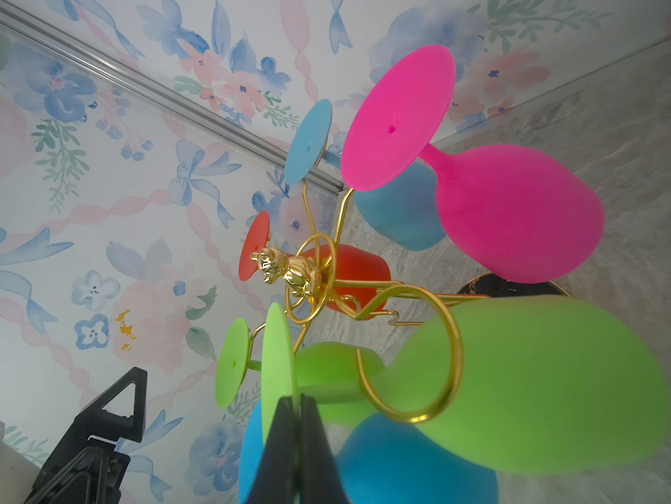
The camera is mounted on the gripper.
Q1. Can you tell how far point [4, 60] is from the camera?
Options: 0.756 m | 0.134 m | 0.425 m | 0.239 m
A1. 0.425 m

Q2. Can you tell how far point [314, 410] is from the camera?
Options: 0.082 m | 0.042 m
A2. 0.082 m

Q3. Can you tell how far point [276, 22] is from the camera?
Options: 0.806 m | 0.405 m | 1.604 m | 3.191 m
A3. 0.405 m

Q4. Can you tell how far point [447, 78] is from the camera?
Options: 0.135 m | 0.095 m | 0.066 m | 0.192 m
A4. 0.135 m

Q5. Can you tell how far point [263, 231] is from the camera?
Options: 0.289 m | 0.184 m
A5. 0.289 m

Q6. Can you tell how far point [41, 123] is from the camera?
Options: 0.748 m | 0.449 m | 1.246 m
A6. 0.449 m

